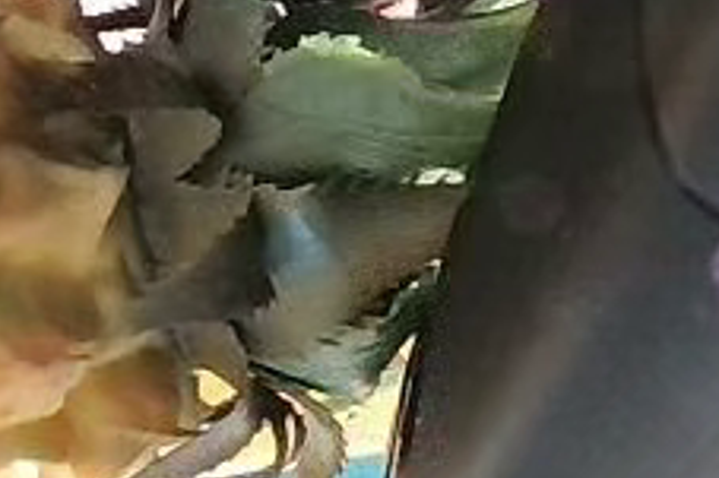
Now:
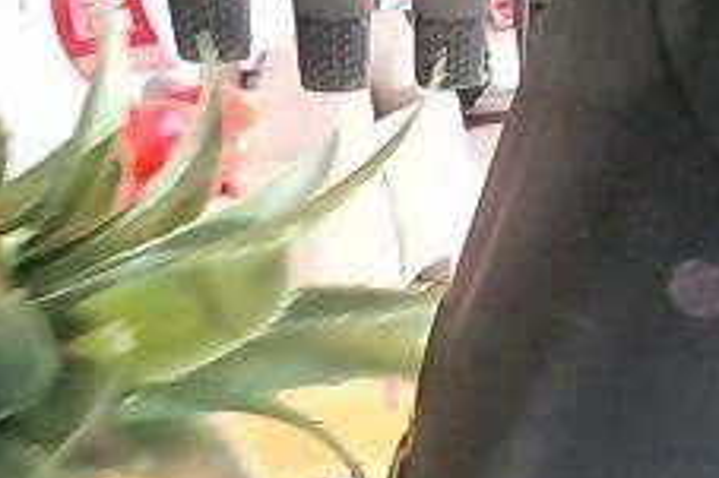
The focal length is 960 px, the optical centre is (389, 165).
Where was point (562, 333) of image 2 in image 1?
on the gripper
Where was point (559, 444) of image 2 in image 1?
on the gripper
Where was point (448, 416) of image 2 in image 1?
on the gripper
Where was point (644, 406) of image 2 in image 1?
on the gripper
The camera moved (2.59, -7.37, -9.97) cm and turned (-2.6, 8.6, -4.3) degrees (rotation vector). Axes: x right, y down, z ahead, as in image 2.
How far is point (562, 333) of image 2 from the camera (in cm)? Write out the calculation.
Same point in image 1: it moves with the camera, so can't triangulate
Depth by eye ≈ 6.4 cm
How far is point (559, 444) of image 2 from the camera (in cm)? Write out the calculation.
Same point in image 1: it moves with the camera, so can't triangulate
Depth by eye ≈ 6.8 cm
